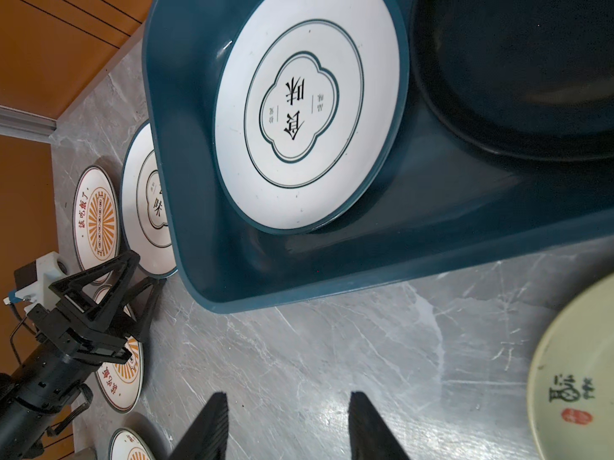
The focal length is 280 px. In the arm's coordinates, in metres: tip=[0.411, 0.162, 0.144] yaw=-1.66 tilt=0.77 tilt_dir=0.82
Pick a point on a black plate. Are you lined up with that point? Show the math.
Black plate: at (559, 81)
Going straight down, the gripper lands at: (397, 318)
Error right in the image ≈ 0.078 m
Error up in the image ≈ 0.119 m
Image right, in the arm's axes = (cos(yaw), sin(yaw)) = (cos(-1.66), sin(-1.66)) = (-0.089, -0.996)
Image up, in the arm's axes = (-sin(yaw), cos(yaw)) = (0.996, -0.089)
Move = error right * image right + error up * image up = 0.078 * (-0.089, -0.996) + 0.119 * (0.996, -0.089) = (0.112, -0.088) m
New position = tip + move = (0.411, 0.162) + (0.112, -0.088) = (0.523, 0.074) m
Length of the move = sqrt(0.112^2 + (-0.088)^2) = 0.142 m
Lined up (within 0.02 m)? 0.142 >= 0.02, so no
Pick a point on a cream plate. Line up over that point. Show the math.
Cream plate: at (312, 92)
Going straight down, the gripper lands at: (397, 318)
Error right in the image ≈ -0.057 m
Error up in the image ≈ 0.156 m
Image right, in the arm's axes = (cos(yaw), sin(yaw)) = (cos(-1.66), sin(-1.66)) = (-0.089, -0.996)
Image up, in the arm's axes = (-sin(yaw), cos(yaw)) = (0.996, -0.089)
Move = error right * image right + error up * image up = -0.057 * (-0.089, -0.996) + 0.156 * (0.996, -0.089) = (0.160, 0.043) m
New position = tip + move = (0.411, 0.162) + (0.160, 0.043) = (0.571, 0.205) m
Length of the move = sqrt(0.160^2 + 0.043^2) = 0.166 m
Already lined up (within 0.02 m)? 0.166 >= 0.02, so no
